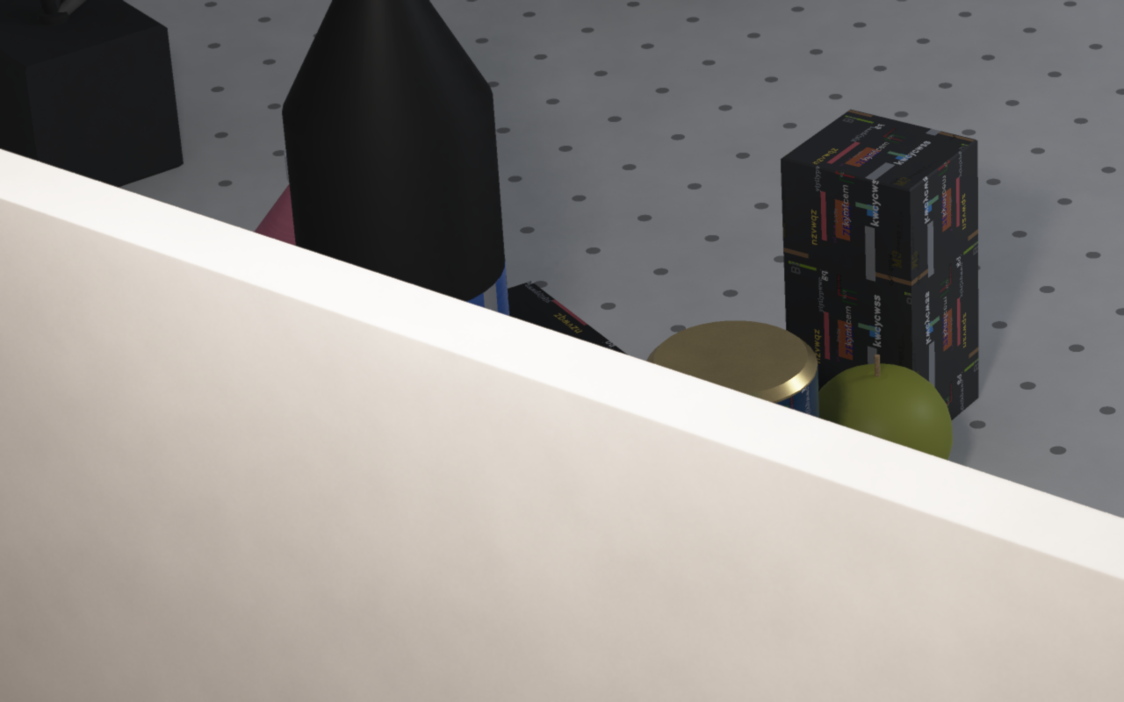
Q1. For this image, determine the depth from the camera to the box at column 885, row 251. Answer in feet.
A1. The camera is separated from the box at column 885, row 251 by 5.5ft.

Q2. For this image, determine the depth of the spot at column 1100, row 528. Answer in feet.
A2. The camera is separated from the spot at column 1100, row 528 by 2.5ft.

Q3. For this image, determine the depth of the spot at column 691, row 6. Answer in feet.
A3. The camera is separated from the spot at column 691, row 6 by 7.2ft.

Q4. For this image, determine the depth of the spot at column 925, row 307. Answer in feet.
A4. The camera is separated from the spot at column 925, row 307 by 5.6ft.

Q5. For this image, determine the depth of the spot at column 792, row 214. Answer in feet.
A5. The camera is separated from the spot at column 792, row 214 by 5.6ft.

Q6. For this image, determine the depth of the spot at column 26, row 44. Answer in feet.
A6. The camera is separated from the spot at column 26, row 44 by 6.5ft.

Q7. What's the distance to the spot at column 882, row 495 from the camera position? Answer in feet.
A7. The spot at column 882, row 495 appears at a camera distance of 2.6ft.

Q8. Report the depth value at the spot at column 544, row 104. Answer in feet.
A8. The spot at column 544, row 104 lies at roughly 6.8ft from the camera.

